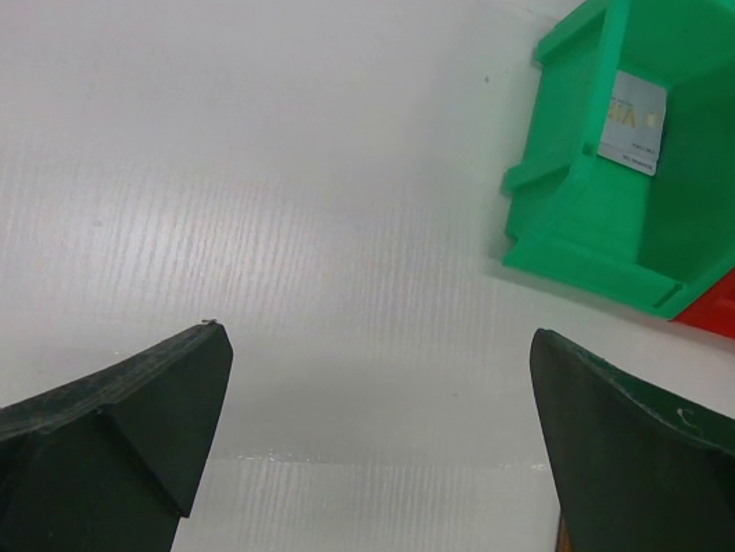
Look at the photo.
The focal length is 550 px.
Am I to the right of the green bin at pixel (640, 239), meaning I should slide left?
No.
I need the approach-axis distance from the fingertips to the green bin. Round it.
0.17 metres.
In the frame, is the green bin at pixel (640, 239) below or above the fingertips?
Above.
